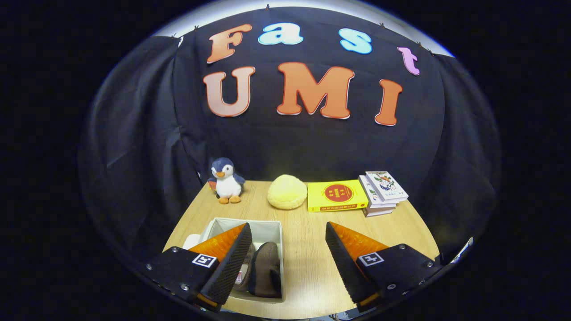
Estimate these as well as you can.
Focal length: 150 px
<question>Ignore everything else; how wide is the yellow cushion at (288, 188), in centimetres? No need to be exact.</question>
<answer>15 centimetres.</answer>
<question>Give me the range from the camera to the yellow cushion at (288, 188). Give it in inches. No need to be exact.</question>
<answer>22 inches.</answer>
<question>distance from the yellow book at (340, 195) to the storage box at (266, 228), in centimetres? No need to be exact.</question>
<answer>39 centimetres.</answer>
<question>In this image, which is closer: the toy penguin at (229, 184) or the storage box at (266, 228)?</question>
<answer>The storage box.</answer>
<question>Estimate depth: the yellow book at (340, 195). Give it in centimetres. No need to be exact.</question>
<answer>61 centimetres.</answer>
